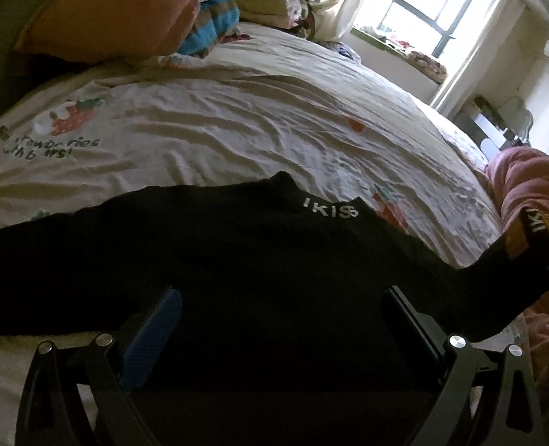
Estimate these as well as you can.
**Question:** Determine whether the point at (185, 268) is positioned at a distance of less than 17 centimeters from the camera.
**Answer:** no

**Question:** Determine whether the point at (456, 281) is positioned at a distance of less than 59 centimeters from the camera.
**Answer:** yes

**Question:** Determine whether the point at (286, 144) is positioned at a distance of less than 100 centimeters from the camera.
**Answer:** yes

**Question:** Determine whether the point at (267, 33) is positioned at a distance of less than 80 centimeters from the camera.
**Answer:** no

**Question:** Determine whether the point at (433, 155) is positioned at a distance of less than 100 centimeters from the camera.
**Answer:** yes

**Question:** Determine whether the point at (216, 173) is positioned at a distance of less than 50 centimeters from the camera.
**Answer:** yes

